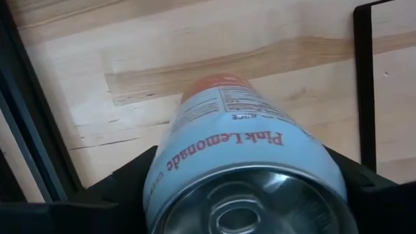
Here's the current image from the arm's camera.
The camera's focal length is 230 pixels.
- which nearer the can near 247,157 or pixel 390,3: The can near 247,157.
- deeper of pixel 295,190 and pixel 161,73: Pixel 161,73.
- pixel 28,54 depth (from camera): 16.0 centimeters.
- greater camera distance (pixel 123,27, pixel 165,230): Pixel 123,27.
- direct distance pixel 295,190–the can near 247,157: 1.8 centimeters.
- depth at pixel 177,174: 6.1 centimeters.
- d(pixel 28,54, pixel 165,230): 17.2 centimeters.
